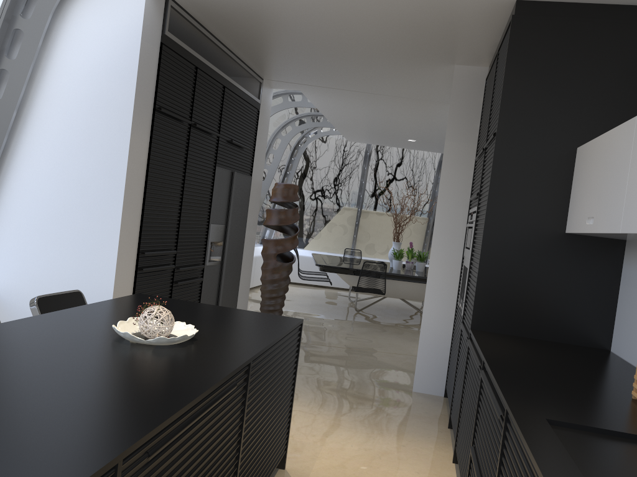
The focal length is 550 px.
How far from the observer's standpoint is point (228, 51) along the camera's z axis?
16.8ft

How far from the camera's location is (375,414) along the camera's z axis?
13.7 feet

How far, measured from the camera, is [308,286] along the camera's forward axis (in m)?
11.6

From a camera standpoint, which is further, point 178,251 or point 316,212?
point 316,212

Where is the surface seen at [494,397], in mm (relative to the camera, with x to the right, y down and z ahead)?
(707, 637, 2210)

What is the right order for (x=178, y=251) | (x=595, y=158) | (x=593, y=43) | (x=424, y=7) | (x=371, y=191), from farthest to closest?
(x=371, y=191)
(x=178, y=251)
(x=424, y=7)
(x=593, y=43)
(x=595, y=158)

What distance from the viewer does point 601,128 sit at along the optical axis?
3.28 meters

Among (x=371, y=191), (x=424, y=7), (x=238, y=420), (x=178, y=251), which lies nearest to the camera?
(x=238, y=420)

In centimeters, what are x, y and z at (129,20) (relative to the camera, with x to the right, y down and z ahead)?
(-129, -148, 375)

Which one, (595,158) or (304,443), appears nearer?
(595,158)

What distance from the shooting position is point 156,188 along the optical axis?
4174 millimetres

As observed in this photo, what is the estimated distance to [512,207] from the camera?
338 centimetres

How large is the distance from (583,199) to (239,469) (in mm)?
2263

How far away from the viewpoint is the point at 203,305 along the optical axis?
3133mm

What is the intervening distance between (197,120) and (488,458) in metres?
3.58

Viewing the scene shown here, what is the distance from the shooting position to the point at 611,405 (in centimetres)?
208

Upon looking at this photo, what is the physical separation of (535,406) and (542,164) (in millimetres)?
1839

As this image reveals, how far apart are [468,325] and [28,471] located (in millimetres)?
3078

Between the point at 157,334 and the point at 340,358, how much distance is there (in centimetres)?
370

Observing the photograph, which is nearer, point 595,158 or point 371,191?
point 595,158

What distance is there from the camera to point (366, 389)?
4.79m

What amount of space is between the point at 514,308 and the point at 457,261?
146 cm

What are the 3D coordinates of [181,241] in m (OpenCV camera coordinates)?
(-1.17, 0.03, 4.72)
